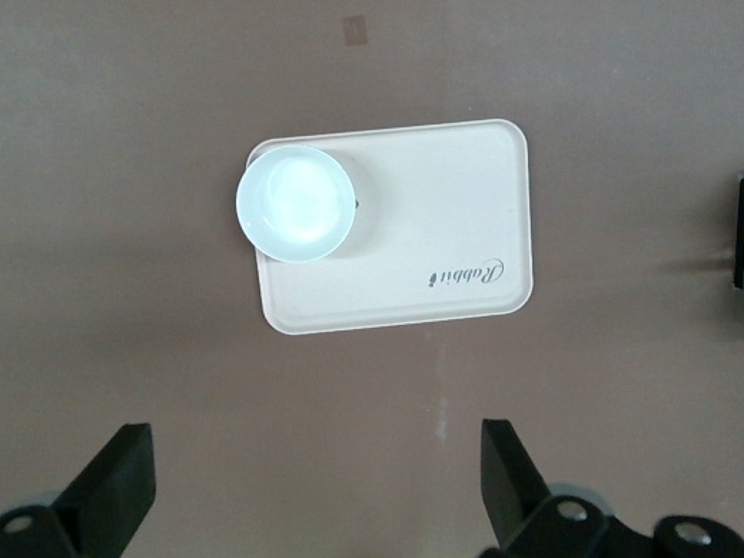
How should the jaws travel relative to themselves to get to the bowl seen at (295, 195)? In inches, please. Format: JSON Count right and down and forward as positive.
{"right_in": -2.1, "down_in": -2.1, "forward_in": 17.0}
